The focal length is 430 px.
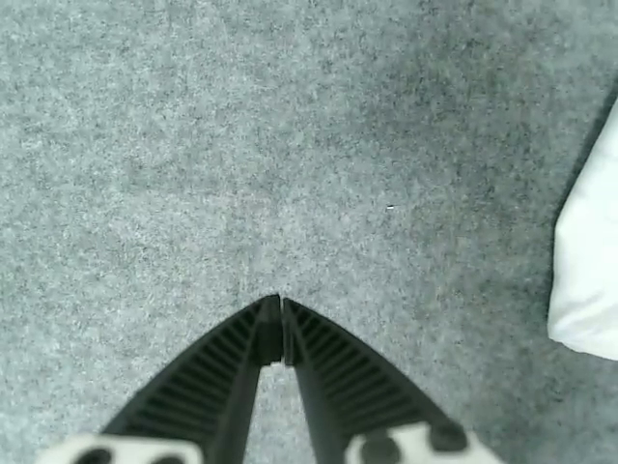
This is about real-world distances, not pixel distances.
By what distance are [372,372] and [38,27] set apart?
0.24 m

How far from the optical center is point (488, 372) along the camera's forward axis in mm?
244

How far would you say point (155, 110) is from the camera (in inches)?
8.94

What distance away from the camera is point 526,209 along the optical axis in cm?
22.8

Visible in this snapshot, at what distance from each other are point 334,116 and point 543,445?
22.0 cm

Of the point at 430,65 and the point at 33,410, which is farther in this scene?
the point at 33,410

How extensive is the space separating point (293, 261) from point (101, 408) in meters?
0.14

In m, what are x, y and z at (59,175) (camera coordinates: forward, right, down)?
(0.234, -0.133, -0.031)

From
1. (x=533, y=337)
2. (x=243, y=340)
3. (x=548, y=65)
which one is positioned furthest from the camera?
(x=533, y=337)

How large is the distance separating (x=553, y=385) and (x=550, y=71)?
0.17 meters

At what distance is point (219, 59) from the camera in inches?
8.69

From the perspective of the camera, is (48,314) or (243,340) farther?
(48,314)

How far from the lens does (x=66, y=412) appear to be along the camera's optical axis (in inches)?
10.19

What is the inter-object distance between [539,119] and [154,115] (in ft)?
0.65

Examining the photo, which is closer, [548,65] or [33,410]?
[548,65]

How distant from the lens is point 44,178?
0.23 meters

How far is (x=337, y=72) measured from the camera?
8.69 inches

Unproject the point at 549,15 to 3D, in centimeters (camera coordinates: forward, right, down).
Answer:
(21.2, 11.8, -10.6)

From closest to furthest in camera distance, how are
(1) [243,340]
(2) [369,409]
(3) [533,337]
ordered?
(2) [369,409] < (1) [243,340] < (3) [533,337]

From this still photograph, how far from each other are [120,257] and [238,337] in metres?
0.16

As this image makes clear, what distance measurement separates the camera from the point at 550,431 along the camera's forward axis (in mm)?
249

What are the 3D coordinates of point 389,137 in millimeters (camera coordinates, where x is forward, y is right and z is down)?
(225, 43, -49)

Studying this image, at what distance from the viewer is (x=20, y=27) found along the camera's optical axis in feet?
0.73
